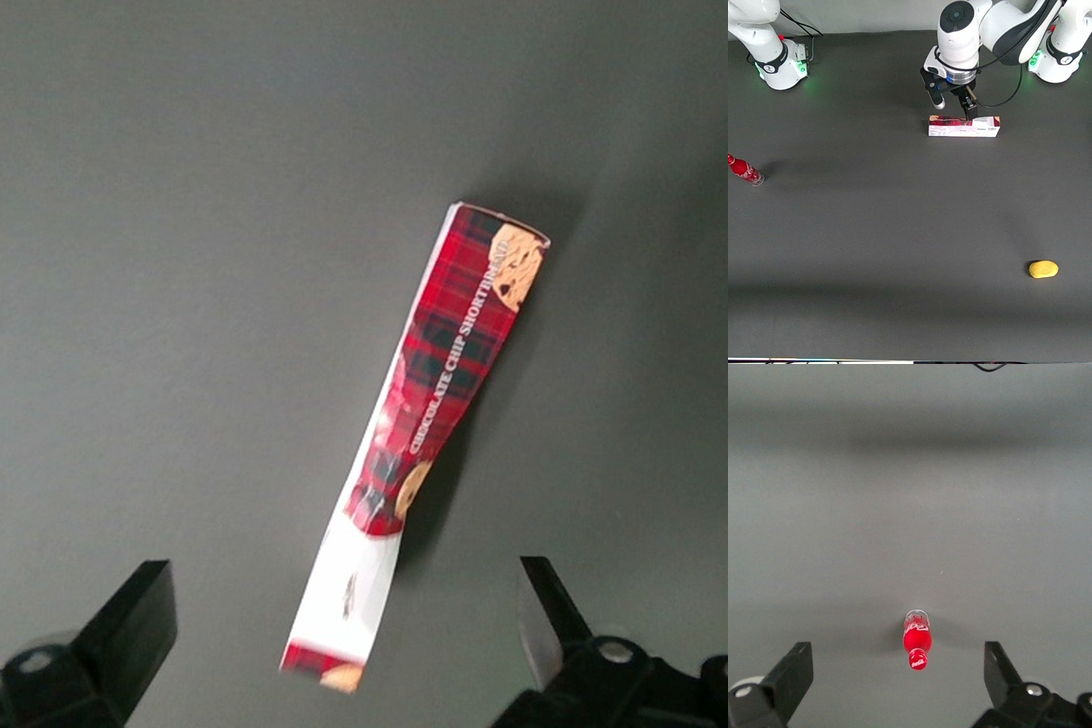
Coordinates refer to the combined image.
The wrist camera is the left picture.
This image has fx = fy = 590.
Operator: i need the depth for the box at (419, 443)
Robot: 24.7 centimeters.
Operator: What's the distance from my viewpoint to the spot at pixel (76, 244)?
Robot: 32.1 centimeters.
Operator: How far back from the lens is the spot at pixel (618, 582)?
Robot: 35.7 centimeters.
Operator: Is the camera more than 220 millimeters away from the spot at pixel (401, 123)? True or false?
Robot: True.
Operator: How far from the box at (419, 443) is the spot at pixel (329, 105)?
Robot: 17.6 centimeters.
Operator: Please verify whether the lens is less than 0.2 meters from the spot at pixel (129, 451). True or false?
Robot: False.
